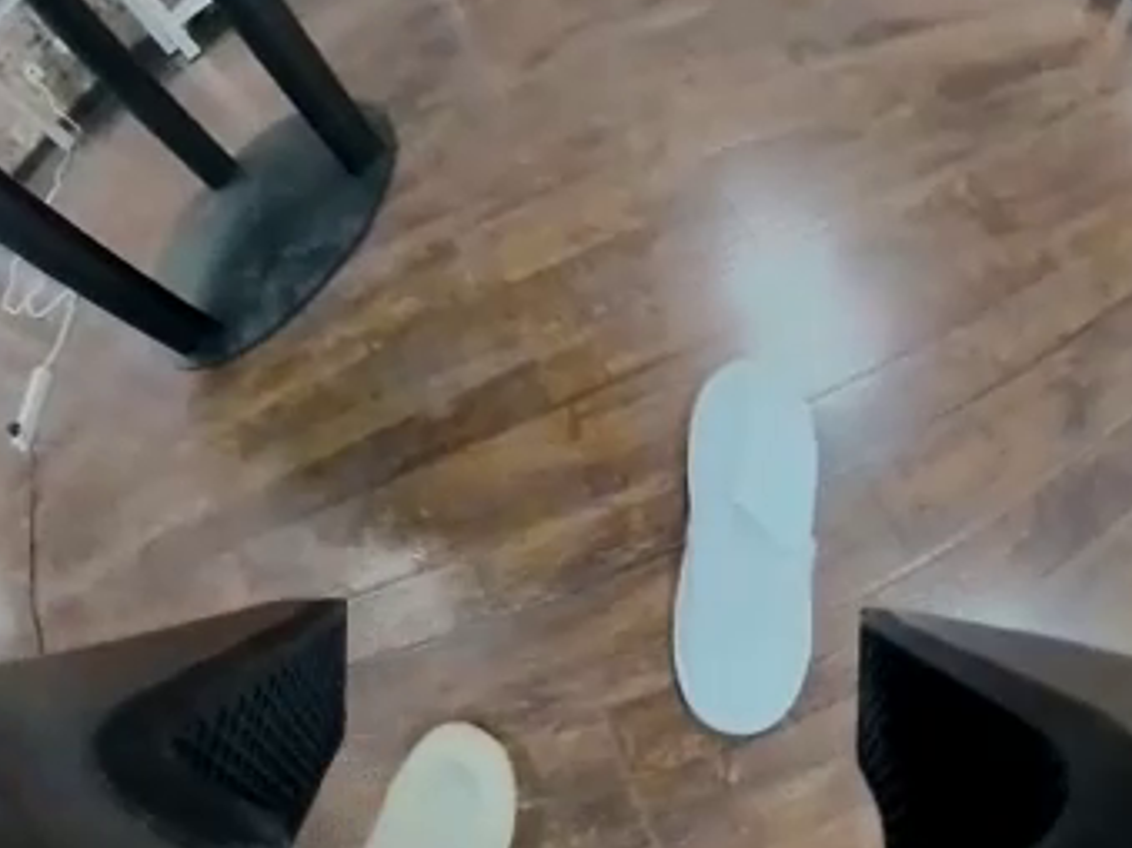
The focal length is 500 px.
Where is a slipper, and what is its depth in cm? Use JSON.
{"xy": [752, 542], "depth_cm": 39.9}
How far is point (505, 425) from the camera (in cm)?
51.1
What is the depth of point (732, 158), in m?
0.594
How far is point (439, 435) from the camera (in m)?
0.523
